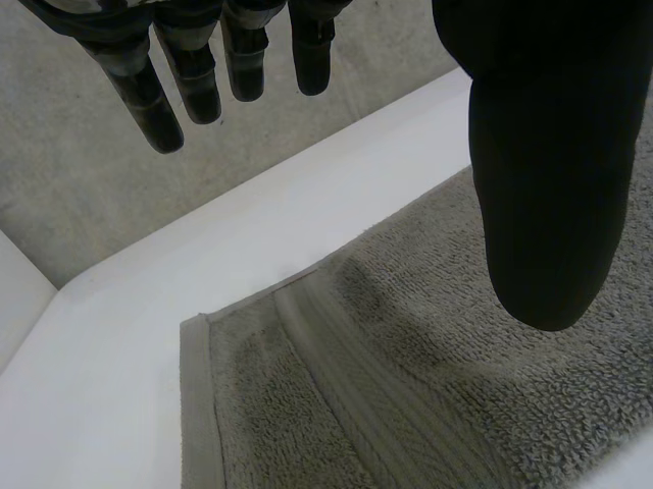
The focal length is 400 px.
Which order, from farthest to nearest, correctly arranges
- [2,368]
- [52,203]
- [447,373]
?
[52,203] > [2,368] > [447,373]

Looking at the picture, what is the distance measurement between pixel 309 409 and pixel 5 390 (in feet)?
1.214

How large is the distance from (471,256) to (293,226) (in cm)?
20.7

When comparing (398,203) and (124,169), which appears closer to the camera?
(398,203)

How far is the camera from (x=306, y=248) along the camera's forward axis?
13.74 inches

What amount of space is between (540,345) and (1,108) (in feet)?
2.266

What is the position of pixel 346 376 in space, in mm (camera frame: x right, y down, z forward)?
(9, 64, 200)

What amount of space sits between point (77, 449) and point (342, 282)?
20.4cm

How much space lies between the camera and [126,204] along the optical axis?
62.9 centimetres

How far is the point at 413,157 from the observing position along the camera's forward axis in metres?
0.421

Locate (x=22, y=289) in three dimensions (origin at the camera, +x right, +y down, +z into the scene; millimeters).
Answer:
(-420, 58, 548)

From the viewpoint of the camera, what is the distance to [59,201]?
1.966 feet

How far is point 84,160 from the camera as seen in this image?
0.591m

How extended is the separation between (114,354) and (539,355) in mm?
333

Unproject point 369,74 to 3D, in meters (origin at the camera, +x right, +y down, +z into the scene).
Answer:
(0.072, -0.293, 0.675)

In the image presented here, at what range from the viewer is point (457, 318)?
7.93 inches

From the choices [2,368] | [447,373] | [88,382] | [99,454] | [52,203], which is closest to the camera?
[447,373]

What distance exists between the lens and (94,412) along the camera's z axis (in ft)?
0.937

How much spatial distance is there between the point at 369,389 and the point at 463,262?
98 millimetres

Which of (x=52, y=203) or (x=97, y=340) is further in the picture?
(x=52, y=203)

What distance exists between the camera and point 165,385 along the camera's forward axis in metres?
0.272

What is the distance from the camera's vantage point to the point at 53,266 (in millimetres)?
626

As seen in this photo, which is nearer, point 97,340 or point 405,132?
point 97,340
